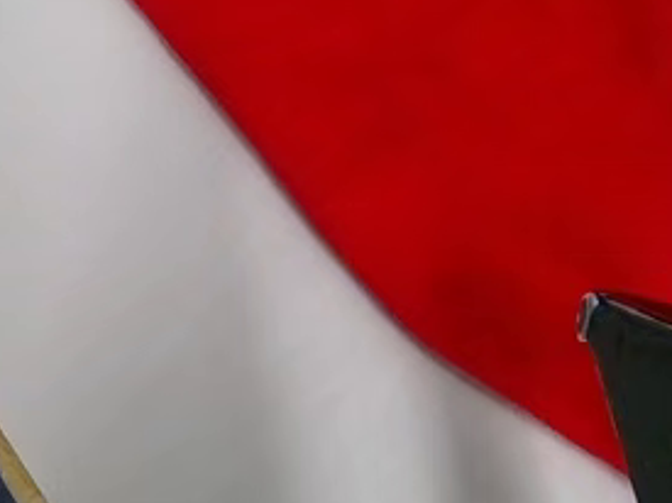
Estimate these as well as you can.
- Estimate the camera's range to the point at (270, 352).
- Somewhere near 15.6 cm.
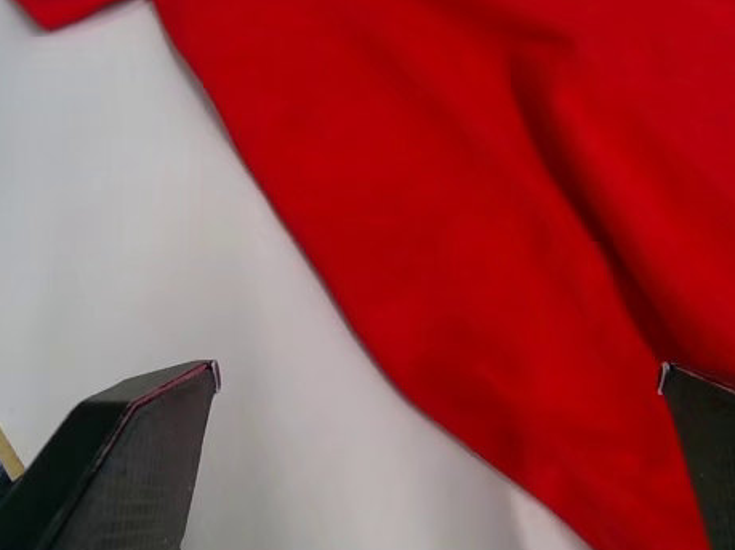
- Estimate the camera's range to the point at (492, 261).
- Somewhere near 17.6 cm.
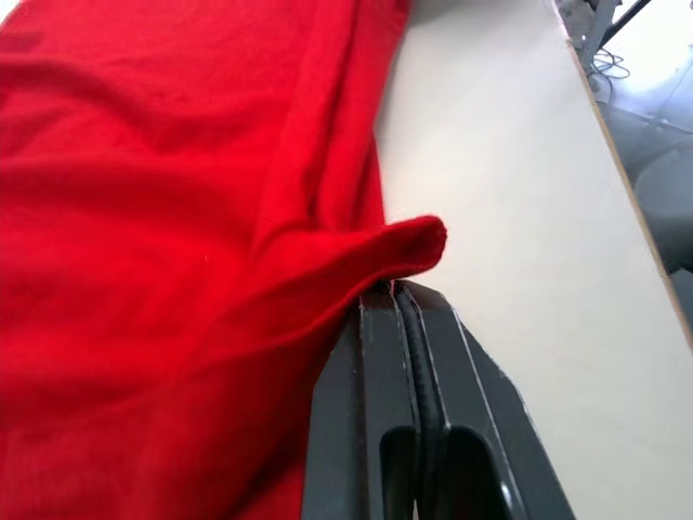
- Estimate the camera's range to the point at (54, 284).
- Somewhere near 14.1 cm.
